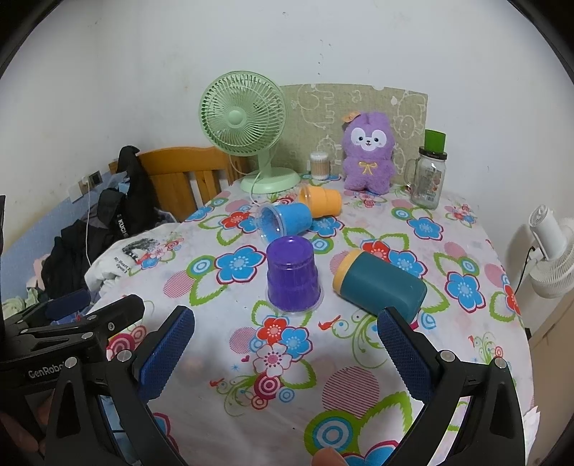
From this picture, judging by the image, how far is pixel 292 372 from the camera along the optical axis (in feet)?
0.677

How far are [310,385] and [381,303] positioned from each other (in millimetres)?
120

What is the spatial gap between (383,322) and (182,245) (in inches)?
16.07

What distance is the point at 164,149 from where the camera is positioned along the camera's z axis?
2.516 feet

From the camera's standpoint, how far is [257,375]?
0.205 metres

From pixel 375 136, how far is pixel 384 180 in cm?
11.5

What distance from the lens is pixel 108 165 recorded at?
1.000 metres

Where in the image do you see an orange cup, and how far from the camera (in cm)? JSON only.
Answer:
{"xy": [321, 201], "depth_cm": 40.5}

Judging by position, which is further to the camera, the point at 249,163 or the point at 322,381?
the point at 249,163

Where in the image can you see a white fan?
(553,251)

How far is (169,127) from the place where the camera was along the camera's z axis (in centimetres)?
72.9

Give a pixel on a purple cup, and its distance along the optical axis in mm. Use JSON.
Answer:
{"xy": [292, 276], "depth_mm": 237}

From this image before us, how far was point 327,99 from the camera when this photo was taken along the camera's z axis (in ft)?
1.691

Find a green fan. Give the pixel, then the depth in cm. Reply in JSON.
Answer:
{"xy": [248, 125], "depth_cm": 44.0}

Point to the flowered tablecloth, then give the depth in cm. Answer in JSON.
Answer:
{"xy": [251, 376], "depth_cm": 20.4}

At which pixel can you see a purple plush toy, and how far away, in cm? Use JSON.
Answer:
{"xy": [368, 154], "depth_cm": 48.0}

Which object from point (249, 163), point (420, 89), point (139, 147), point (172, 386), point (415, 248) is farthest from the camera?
point (139, 147)

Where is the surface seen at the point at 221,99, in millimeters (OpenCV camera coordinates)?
(-147, -336, 411)

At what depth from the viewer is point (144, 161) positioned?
847 mm

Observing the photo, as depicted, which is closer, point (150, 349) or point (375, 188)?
point (150, 349)

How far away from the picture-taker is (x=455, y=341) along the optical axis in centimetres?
19.5

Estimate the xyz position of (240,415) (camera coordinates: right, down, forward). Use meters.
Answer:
(-0.044, 0.169, 0.168)

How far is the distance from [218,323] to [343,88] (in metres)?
0.626
